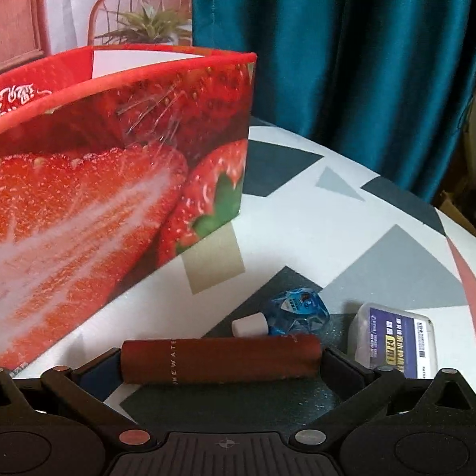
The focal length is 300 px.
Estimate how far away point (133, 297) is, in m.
0.190
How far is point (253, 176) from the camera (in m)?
0.292
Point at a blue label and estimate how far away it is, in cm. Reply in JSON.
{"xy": [397, 340], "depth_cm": 14.5}
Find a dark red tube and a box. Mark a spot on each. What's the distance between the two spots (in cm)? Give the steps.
Dark red tube: pixel (221, 358), depth ~ 12.0 cm
Box: pixel (57, 223), depth ~ 12.0 cm
Gap across the image ~ 9.4 cm
Depth gap = 12.0 - 12.0 = 0.0 cm
Total distance = sqrt(gap across the image**2 + depth gap**2) = sqrt(9.4**2 + 0.0**2) = 9.4 cm
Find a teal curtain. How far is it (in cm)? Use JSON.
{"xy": [337, 80], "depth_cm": 33.2}
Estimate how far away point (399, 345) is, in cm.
14.3
